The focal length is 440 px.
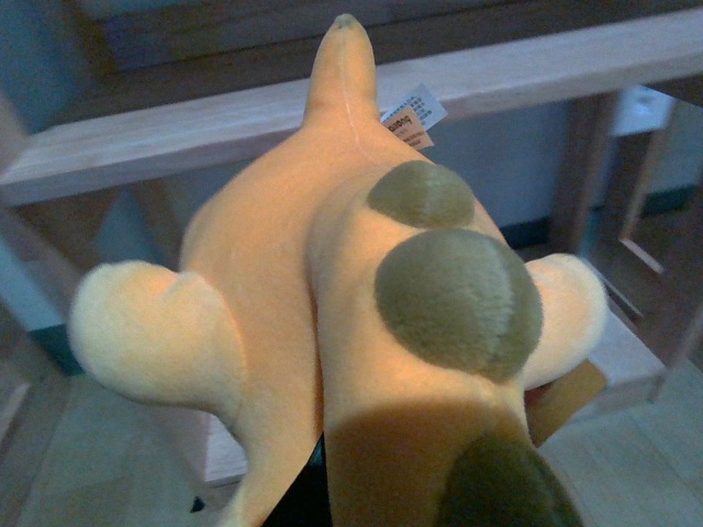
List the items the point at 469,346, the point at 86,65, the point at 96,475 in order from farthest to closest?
the point at 96,475
the point at 86,65
the point at 469,346

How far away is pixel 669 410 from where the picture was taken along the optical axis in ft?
2.19

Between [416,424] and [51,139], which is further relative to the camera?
[51,139]

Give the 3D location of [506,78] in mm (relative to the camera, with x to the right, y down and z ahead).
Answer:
(114, -138, 316)

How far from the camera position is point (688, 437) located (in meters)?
0.64

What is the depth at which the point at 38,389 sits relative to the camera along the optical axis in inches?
29.05

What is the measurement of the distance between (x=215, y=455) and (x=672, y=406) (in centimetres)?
68.4

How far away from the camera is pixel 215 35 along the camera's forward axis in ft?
1.65

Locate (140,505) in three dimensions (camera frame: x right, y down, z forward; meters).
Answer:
(-0.298, 0.337, 0.613)

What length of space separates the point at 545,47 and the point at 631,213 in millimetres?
426

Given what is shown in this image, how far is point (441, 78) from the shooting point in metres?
0.34

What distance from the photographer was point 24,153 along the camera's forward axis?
0.32 m

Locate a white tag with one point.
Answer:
(412, 116)

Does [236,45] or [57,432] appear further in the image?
[57,432]

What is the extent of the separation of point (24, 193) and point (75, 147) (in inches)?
2.06

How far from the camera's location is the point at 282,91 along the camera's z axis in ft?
1.18

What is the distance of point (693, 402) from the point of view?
0.67 metres

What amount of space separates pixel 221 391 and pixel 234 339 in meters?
0.01
